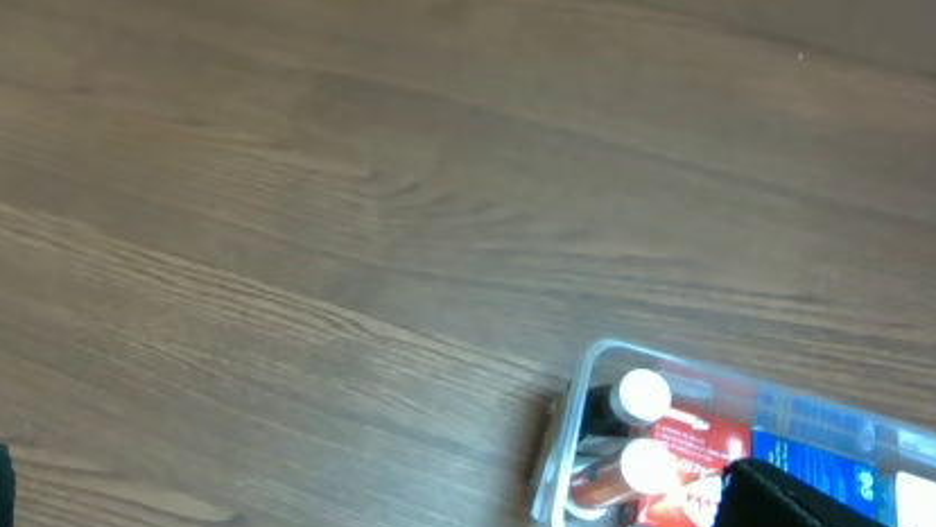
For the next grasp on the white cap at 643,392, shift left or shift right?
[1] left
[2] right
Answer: [2]
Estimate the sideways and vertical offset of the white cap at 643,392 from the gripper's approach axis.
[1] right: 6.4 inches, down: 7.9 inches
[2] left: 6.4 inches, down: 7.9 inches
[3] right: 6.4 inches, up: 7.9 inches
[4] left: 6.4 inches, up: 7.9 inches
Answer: [1]
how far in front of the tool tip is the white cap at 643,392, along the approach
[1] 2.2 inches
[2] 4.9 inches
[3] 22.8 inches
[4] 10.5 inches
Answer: [4]
